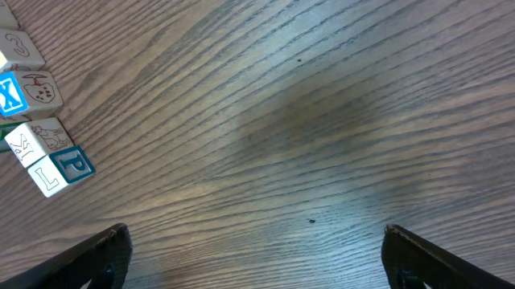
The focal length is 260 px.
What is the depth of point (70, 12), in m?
0.205
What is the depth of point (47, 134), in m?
0.217
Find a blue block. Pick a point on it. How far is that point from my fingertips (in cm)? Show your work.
Where the fingertips would meet: pixel (254, 239), depth ≈ 9.5 cm
Blue block: pixel (13, 103), depth ≈ 20.2 cm
Ahead = object depth - fingertip depth = 20.2 - 9.5 = 10.7 cm
Right of the fingertips ≈ -18.9 cm
Down from the fingertips ≈ -6.6 cm
Distance = √(ahead² + right² + down²) = √(10.7² + (-18.9)² + (-6.6)²) = 22.7 cm
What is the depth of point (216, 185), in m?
0.216
